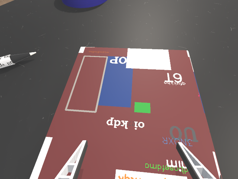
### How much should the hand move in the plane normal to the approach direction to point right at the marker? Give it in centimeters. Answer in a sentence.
Translate 15.9 centimeters to the left and 5.1 centimeters up.

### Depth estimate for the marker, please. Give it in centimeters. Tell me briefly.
Somewhere near 21.1 centimeters.

